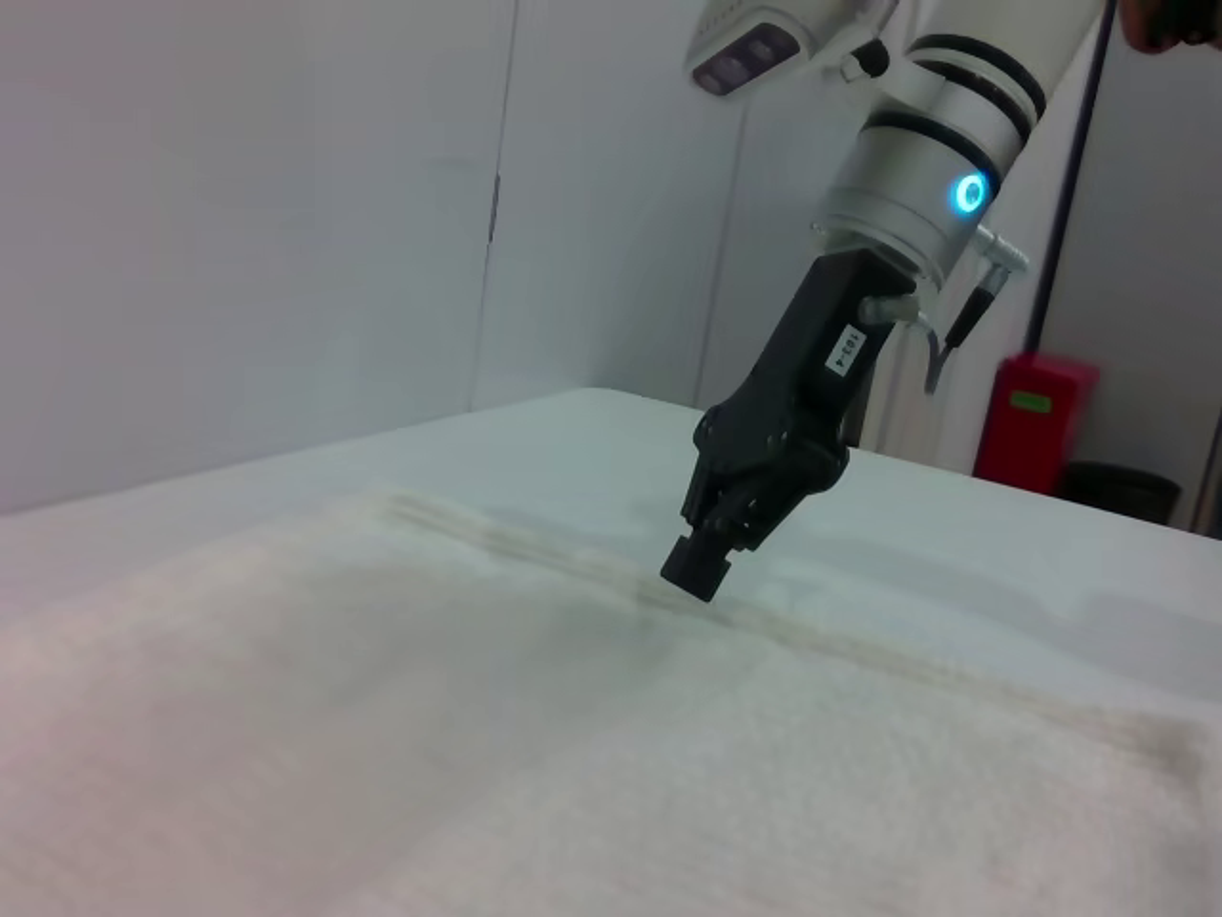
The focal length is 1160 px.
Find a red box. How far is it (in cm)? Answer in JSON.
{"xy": [1041, 392], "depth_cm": 257.4}
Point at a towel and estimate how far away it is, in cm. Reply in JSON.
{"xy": [379, 705], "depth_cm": 38.2}
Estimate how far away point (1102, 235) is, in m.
2.64
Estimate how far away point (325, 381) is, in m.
0.66
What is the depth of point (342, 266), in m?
0.65
